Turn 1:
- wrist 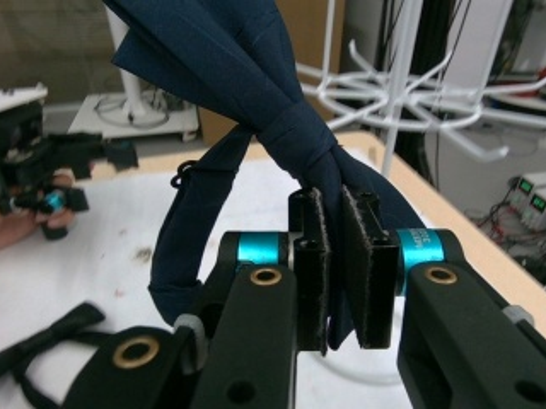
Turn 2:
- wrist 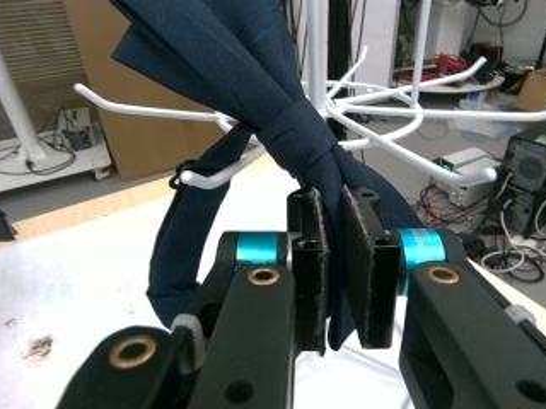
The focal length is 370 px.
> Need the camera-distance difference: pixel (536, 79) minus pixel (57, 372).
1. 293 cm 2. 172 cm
2.
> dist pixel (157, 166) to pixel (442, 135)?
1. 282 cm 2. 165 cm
2.
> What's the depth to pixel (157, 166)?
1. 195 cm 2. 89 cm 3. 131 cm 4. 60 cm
1.
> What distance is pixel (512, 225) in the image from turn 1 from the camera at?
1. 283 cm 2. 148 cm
2.
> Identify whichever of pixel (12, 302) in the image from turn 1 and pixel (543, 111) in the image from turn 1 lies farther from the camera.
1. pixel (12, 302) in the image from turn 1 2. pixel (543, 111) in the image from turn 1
2.
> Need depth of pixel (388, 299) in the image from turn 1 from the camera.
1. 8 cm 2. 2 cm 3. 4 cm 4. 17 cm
1.
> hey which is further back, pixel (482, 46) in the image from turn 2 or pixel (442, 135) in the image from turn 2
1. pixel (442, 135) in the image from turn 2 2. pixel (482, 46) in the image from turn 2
2.
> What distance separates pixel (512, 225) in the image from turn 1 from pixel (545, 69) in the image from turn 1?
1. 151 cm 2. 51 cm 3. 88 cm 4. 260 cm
1.
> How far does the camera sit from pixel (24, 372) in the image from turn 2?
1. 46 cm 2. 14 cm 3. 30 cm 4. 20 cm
3.
